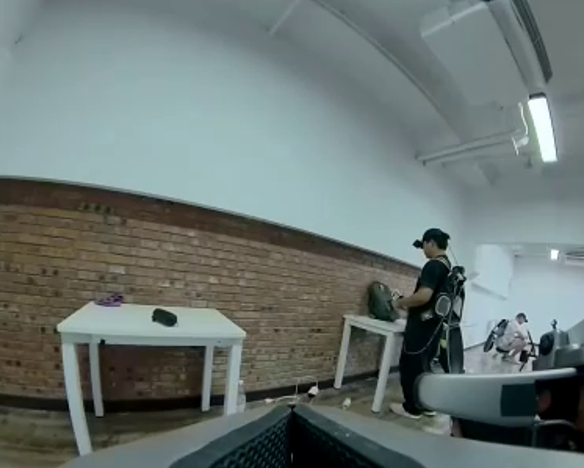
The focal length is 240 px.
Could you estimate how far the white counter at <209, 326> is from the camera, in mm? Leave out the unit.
1081

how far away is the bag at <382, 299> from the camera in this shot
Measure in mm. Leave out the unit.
2250

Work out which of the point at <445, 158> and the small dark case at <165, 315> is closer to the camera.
small dark case at <165, 315>

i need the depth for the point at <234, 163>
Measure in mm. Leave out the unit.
1603

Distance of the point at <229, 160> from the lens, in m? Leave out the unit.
1.585

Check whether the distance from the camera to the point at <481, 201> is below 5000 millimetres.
Yes

